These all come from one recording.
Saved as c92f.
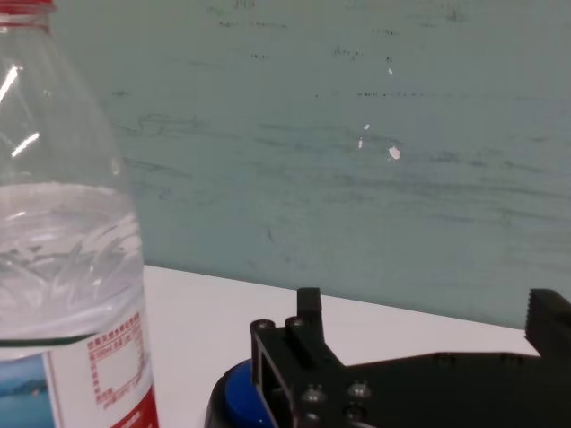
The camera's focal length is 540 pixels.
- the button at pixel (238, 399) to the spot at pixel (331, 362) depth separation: 14 centimetres
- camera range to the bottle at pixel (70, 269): 14 centimetres
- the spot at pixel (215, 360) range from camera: 36 centimetres
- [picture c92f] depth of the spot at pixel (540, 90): 35 centimetres
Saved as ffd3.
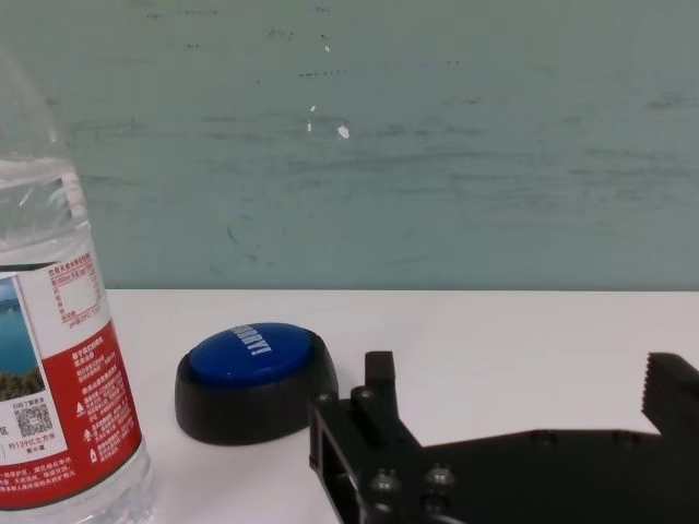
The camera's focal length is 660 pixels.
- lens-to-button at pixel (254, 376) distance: 32 centimetres
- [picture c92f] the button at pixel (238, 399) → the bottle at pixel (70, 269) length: 14 centimetres
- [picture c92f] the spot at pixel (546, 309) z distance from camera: 16 centimetres
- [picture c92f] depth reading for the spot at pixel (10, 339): 14 centimetres
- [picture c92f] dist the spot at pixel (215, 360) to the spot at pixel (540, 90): 27 centimetres
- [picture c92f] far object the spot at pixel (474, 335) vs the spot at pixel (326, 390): The spot at pixel (474, 335)
